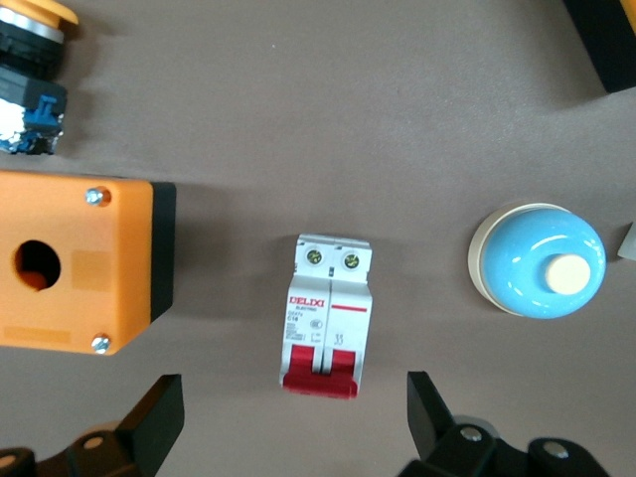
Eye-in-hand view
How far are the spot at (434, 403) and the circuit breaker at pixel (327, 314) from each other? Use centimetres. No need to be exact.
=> 6 centimetres
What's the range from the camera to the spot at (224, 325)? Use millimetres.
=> 232 millimetres
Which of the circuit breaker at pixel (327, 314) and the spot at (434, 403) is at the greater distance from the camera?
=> The circuit breaker at pixel (327, 314)
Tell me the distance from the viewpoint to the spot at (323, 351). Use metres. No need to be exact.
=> 0.16 metres
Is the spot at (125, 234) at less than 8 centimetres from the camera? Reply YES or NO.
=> NO
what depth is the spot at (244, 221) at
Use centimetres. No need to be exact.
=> 22 centimetres
